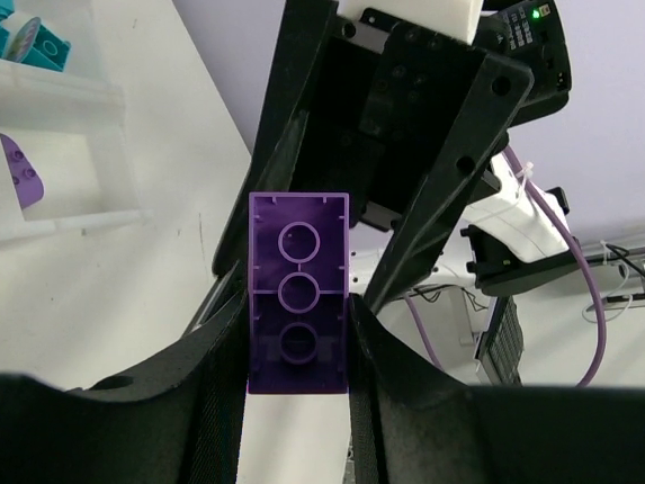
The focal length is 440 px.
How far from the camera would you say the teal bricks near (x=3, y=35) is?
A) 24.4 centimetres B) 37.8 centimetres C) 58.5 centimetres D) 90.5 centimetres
B
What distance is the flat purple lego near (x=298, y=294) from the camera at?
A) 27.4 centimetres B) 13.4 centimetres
B
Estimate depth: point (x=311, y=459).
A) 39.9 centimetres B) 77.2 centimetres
B
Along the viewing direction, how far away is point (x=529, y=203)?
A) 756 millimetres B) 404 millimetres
B
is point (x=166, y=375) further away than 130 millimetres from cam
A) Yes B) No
B
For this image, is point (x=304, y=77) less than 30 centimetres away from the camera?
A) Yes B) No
A
